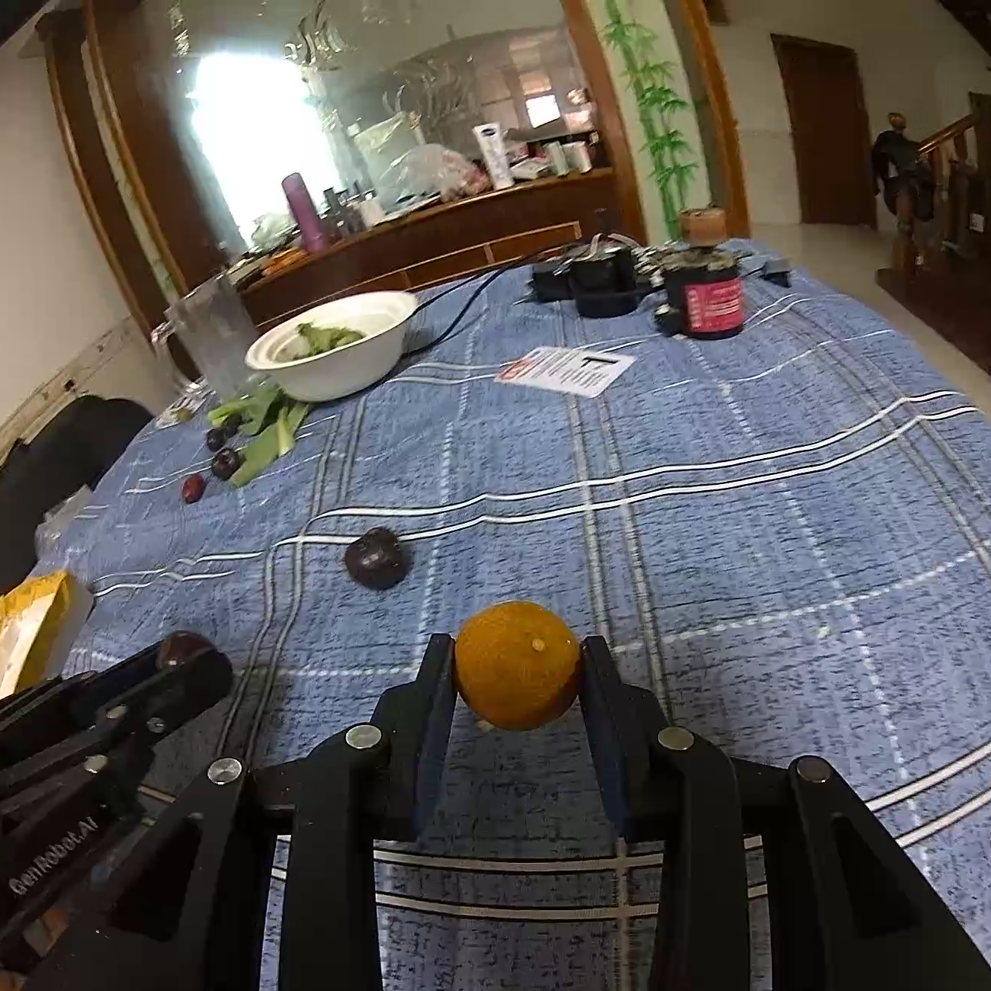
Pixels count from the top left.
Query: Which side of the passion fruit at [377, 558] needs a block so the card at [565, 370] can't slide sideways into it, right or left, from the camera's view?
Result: right
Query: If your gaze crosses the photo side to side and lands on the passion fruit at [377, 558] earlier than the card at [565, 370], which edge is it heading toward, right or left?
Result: right
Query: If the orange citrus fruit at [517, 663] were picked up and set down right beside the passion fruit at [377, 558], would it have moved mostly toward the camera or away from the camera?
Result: away from the camera
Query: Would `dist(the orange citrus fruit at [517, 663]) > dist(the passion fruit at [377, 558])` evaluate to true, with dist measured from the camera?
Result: no
